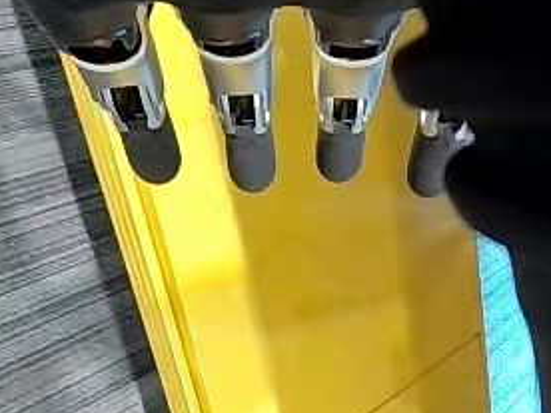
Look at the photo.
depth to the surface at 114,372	27.5 inches
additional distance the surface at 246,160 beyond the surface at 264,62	1.3 inches
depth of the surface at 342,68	6.1 inches
